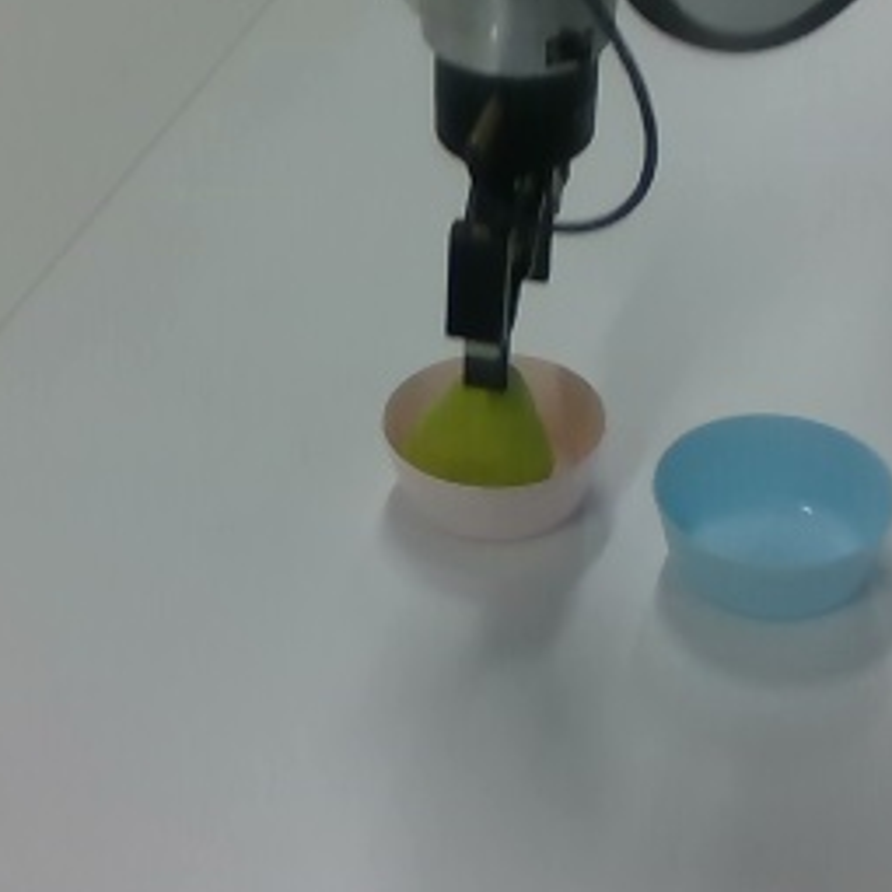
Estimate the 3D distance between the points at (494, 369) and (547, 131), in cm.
12.3
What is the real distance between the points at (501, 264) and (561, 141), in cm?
6.1
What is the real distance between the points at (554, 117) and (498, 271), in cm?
7.2
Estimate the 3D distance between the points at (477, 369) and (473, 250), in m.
0.077
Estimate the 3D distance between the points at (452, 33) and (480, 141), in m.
0.056
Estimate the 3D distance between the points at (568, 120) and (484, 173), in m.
0.045
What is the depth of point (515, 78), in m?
0.961
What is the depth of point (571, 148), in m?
0.958
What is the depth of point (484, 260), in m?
0.951
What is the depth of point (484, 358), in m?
1.001
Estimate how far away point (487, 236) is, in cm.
94.5
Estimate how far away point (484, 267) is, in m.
0.953
